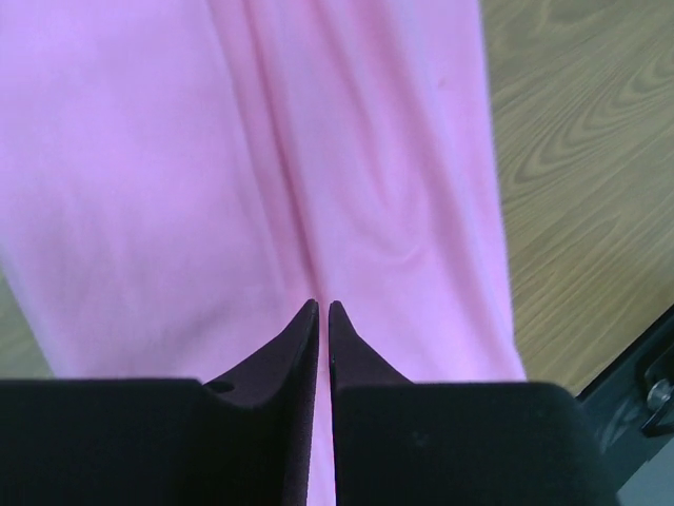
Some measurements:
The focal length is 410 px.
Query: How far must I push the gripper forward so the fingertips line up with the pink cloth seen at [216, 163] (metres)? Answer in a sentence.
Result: The along-axis distance from the fingertips to the pink cloth works out to 0.053 m.
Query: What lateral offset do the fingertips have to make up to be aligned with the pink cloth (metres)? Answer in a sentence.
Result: The left-right offset of the pink cloth with respect to the end effector is 0.043 m to the left.
